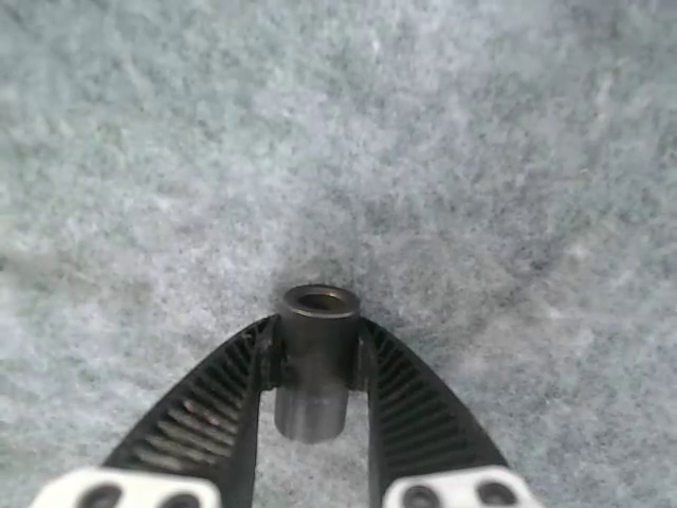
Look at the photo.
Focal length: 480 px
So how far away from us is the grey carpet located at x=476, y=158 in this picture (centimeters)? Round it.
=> 11 centimeters
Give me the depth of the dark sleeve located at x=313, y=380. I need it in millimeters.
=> 110 millimeters
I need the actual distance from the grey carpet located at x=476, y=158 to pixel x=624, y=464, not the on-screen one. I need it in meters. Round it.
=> 0.10 meters
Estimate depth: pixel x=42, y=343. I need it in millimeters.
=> 122 millimeters
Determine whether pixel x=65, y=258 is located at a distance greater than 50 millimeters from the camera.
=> yes
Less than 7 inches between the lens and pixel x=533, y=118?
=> yes
